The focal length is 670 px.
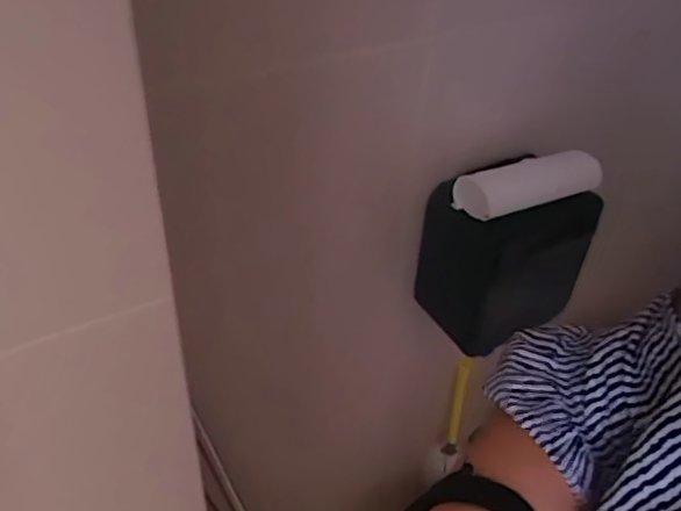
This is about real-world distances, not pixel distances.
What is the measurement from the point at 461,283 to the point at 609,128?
0.42 m

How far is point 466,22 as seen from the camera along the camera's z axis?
0.75 metres

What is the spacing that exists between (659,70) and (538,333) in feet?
2.44

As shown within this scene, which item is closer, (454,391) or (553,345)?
(553,345)

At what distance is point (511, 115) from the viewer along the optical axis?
989 millimetres

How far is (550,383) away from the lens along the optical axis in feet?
1.36

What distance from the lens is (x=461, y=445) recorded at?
4.799 feet

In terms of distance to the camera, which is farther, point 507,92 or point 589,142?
point 589,142

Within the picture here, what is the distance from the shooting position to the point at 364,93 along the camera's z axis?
2.774ft

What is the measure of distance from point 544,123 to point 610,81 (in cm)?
11.1

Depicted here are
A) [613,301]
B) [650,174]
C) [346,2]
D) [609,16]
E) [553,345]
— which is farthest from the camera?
[613,301]

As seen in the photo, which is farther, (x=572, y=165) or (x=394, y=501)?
(x=394, y=501)

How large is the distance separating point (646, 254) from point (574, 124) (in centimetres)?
62.5

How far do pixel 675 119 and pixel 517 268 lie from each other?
0.48 metres

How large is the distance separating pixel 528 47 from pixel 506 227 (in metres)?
0.23

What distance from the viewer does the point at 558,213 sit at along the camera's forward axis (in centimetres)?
87.4

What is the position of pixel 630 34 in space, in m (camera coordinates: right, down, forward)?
(0.403, -0.308, 0.925)

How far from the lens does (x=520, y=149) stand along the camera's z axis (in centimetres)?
107.6

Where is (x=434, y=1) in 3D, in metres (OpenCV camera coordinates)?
(0.096, -0.261, 0.685)

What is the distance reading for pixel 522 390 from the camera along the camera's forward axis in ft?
1.36

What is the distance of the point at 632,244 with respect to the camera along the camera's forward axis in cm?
148.0

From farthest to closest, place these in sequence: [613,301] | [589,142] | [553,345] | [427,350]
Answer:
[613,301] > [427,350] > [589,142] > [553,345]

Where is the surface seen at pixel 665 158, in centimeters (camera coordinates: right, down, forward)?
(59.8, -17.9, 122.5)
